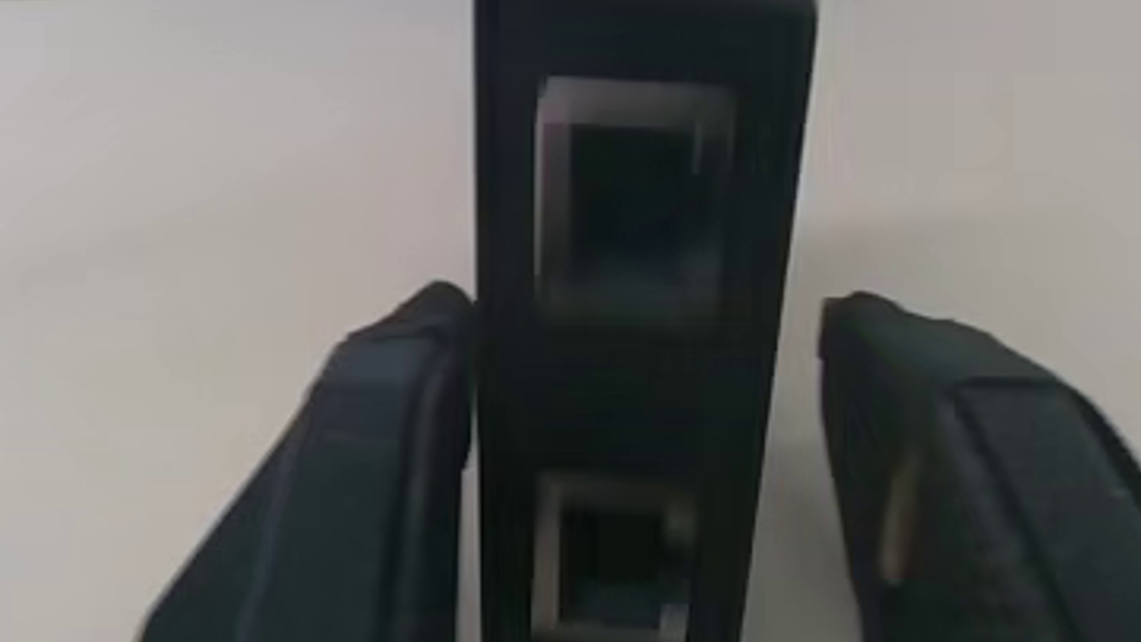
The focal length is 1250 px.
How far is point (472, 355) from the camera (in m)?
0.09
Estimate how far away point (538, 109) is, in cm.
8.1
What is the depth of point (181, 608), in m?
0.07
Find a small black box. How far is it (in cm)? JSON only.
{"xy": [646, 4], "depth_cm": 7.8}
